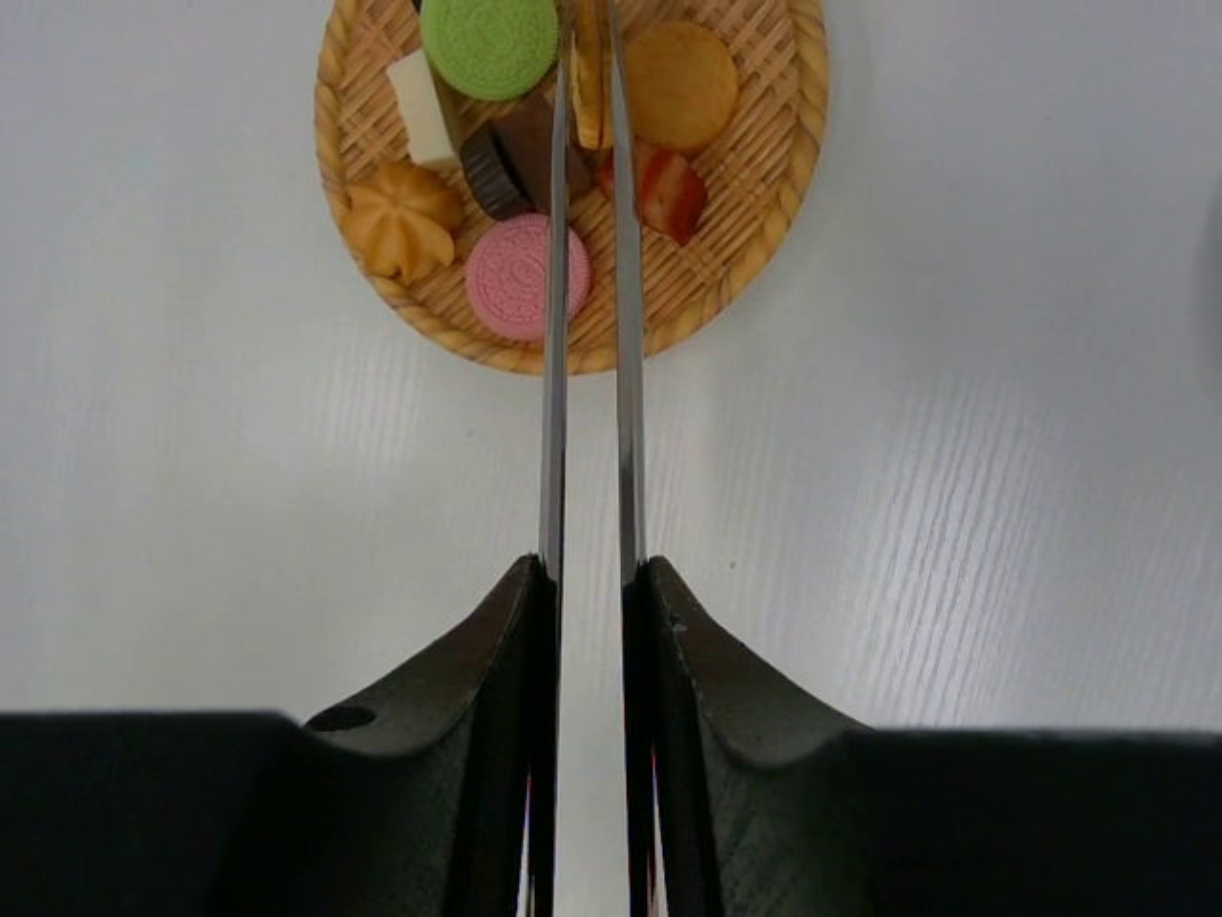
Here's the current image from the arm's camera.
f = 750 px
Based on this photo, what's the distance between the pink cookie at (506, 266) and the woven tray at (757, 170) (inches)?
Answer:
about 3 inches
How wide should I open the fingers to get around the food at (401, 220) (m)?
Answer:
about 0.03 meters
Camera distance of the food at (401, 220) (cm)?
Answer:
about 26 centimeters
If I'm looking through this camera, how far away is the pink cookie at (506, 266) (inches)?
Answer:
about 10 inches
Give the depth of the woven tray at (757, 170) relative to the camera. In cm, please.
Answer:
about 24 centimeters
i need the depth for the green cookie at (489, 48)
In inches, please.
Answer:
about 10 inches
